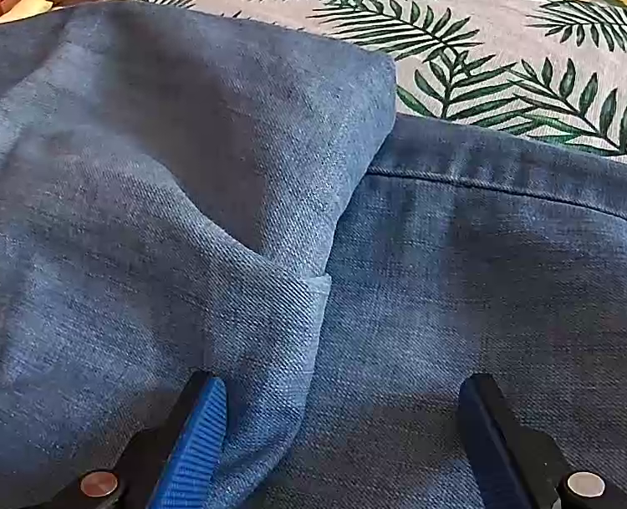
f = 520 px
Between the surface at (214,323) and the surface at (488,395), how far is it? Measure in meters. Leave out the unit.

0.064

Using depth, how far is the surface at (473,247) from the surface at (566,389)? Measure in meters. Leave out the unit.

0.052

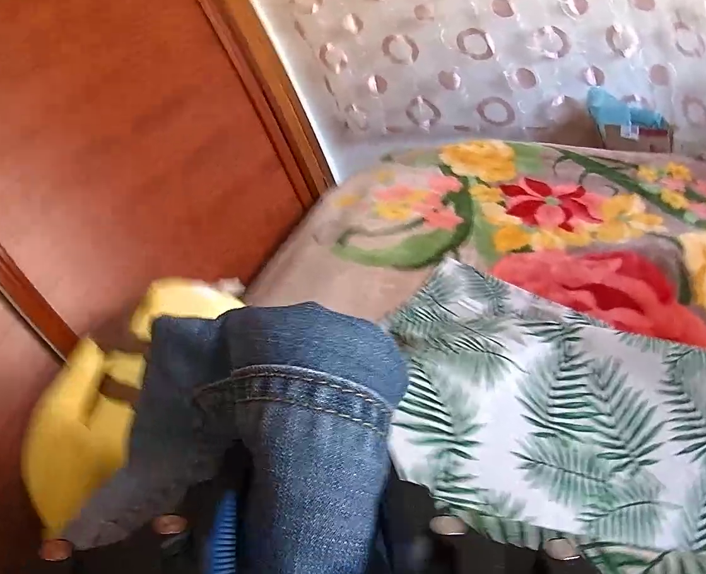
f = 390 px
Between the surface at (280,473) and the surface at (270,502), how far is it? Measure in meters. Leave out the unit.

0.008

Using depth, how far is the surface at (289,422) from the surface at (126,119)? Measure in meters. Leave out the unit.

0.703

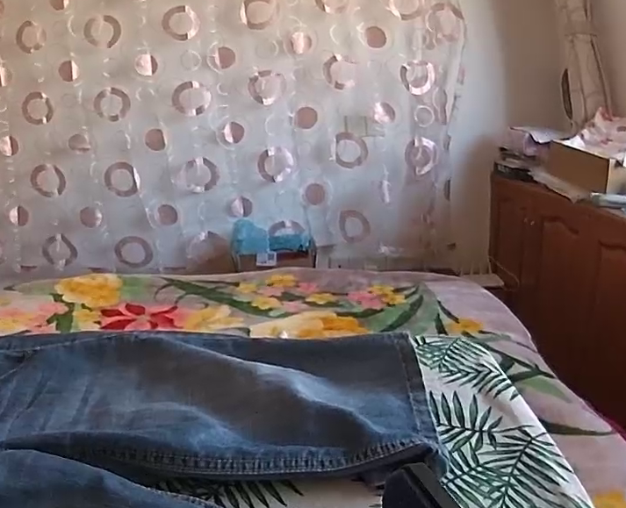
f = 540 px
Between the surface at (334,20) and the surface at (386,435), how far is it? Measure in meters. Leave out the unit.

1.894

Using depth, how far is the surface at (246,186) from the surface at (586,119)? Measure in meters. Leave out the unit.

1.304

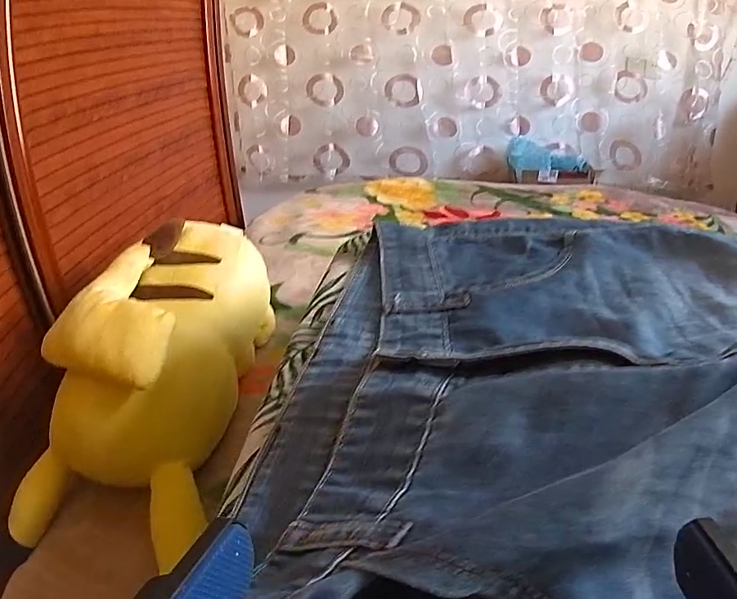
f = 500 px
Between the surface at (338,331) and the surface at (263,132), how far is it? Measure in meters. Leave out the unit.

1.836

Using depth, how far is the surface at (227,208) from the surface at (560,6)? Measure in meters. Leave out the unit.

1.391

